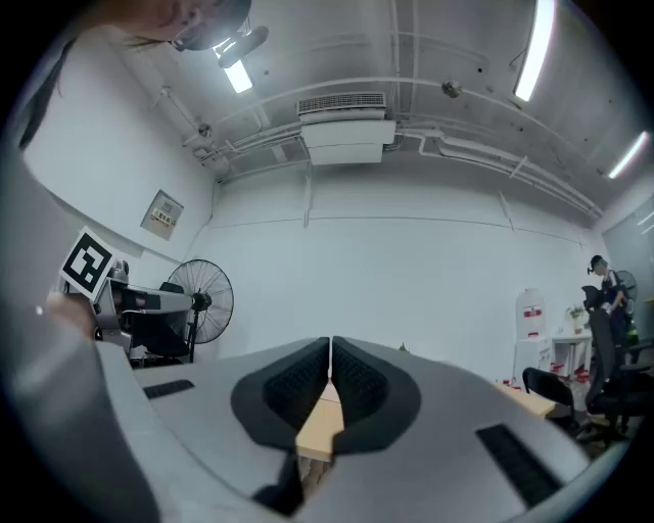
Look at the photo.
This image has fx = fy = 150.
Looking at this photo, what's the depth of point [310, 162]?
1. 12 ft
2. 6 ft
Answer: 2
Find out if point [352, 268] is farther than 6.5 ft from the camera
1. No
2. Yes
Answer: 1
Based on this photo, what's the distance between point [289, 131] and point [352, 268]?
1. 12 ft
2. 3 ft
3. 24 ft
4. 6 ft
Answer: 4
